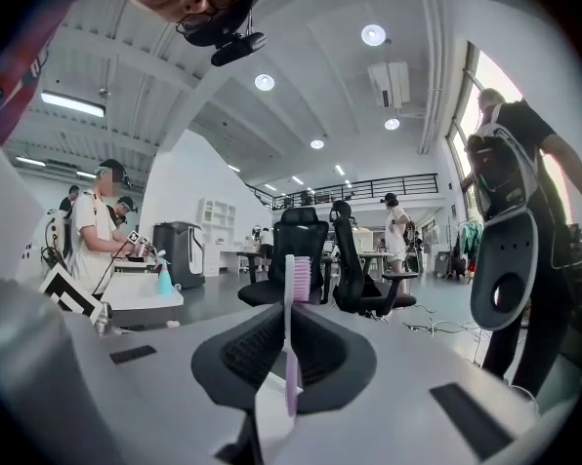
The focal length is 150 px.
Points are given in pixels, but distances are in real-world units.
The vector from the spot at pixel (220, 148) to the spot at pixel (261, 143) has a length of 2.41 metres.
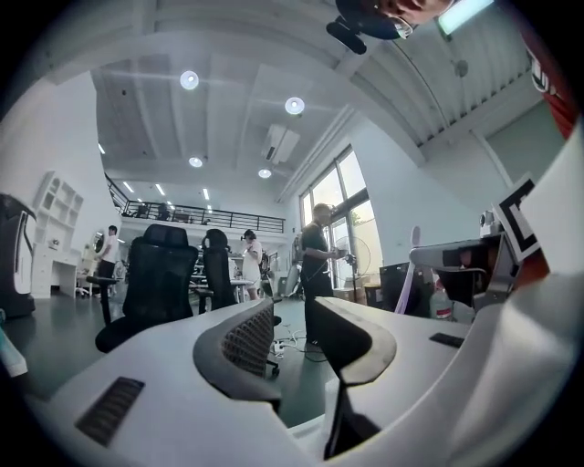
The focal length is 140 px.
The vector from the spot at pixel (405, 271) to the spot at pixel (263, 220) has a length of 6.45 metres.
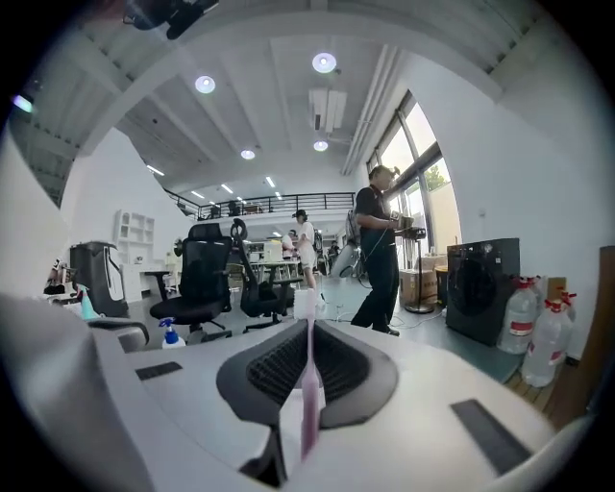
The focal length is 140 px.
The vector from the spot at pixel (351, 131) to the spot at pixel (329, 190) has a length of 2.83 metres.
